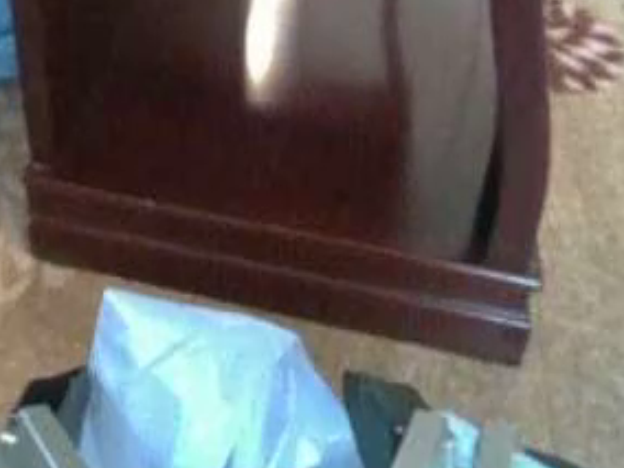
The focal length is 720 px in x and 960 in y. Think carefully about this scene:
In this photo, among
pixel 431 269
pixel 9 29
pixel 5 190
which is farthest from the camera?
pixel 9 29

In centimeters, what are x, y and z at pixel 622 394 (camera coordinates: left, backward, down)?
(-24.8, -64.7, 9.6)

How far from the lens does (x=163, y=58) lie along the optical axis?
75.0 cm

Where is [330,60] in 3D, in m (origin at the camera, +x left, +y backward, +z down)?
(-0.018, -0.779, -0.141)

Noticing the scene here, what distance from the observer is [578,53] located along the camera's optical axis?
98.1 cm

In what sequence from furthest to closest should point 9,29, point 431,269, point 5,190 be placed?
point 9,29
point 5,190
point 431,269

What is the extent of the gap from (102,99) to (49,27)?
0.398 feet

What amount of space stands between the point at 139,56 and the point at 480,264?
0.38 metres

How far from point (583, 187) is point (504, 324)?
0.24 metres

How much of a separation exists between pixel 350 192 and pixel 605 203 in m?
0.30

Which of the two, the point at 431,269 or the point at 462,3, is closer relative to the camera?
the point at 431,269

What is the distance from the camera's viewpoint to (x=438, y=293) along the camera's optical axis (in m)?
0.62

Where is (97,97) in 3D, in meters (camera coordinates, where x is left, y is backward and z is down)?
(0.215, -0.691, -0.103)

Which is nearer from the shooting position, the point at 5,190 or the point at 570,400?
the point at 570,400

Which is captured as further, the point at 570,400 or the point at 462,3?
the point at 462,3

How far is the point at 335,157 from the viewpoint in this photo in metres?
0.68

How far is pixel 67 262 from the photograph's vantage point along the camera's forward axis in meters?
0.65

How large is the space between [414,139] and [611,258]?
0.21 meters

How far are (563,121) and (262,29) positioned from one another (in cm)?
35.5

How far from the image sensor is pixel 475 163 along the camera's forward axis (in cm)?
68.9

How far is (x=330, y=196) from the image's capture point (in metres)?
0.64

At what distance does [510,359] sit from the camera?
647mm

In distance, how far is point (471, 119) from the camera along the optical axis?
28.76 inches
